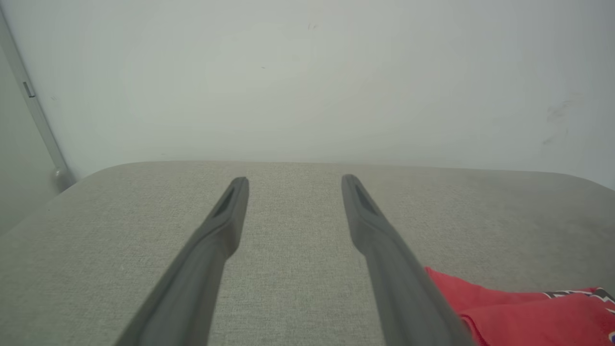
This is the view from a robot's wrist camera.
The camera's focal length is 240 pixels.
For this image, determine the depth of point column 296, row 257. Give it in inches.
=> 9.9 in
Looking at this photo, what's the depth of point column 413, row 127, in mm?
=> 634 mm
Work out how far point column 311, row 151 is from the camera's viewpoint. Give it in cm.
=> 64.4 cm
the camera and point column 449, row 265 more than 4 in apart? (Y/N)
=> Y
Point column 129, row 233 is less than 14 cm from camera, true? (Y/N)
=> N
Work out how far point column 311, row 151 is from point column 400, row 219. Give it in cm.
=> 36.5 cm
